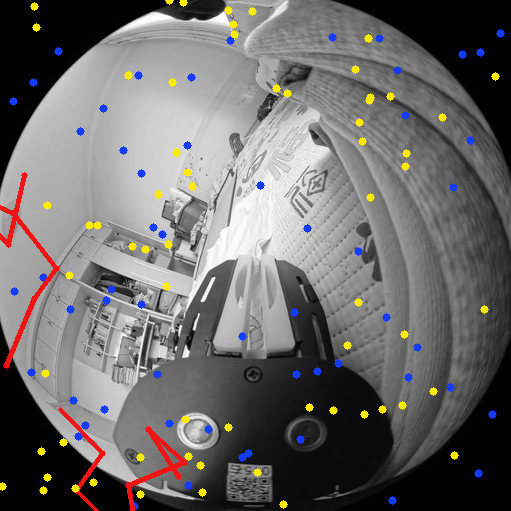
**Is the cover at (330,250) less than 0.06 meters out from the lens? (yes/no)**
No

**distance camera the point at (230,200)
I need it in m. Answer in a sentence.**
From where the picture was taken, the point at (230,200) is about 0.74 meters away.

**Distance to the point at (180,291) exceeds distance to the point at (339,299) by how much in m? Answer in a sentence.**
The difference in camera distance, the point at (180,291) minus the point at (339,299), is 2.62 meters.

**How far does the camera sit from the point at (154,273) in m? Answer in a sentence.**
Looking through the camera, the point at (154,273) is about 2.62 meters away.

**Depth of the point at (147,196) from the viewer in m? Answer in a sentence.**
The camera depth at the point at (147,196) is 2.17 meters.

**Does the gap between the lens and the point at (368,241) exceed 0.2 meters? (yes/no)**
No

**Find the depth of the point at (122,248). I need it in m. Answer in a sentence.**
The camera is separated from the point at (122,248) by 2.53 meters.

